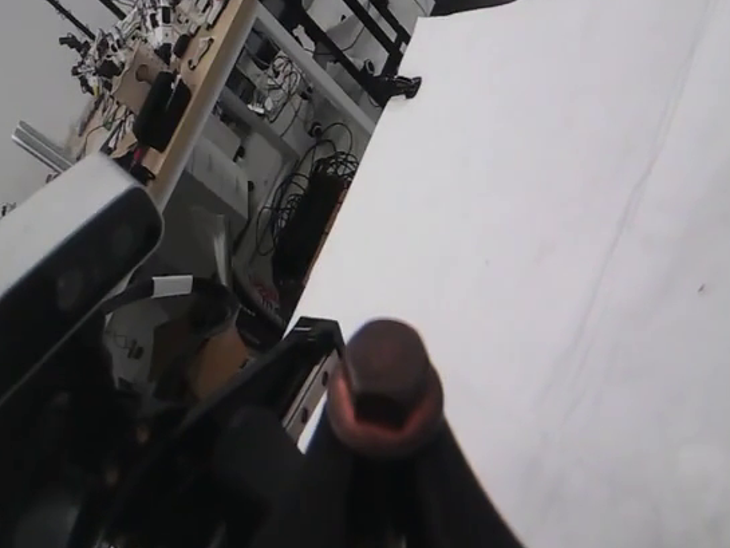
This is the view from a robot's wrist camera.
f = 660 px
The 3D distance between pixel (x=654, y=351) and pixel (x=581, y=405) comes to 0.049 m.
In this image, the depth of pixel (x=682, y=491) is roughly 0.304 m.
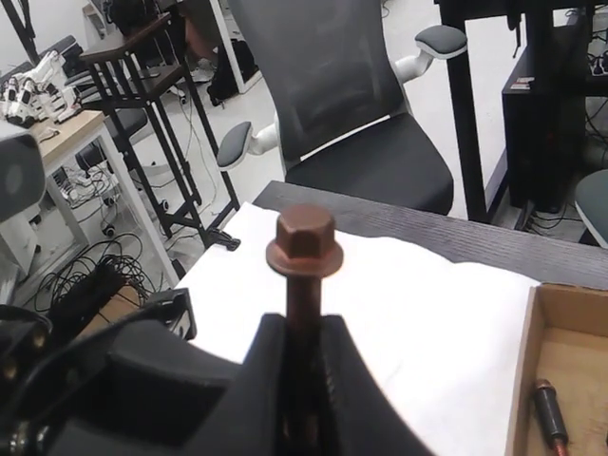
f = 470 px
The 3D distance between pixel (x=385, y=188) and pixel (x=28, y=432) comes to 1.013 m.
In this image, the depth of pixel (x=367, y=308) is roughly 0.488 m.
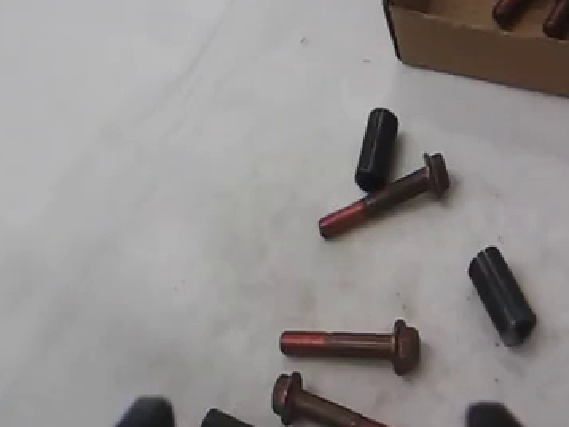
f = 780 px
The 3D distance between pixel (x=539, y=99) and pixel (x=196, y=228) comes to 0.175 m.
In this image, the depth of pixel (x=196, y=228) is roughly 0.396 m.
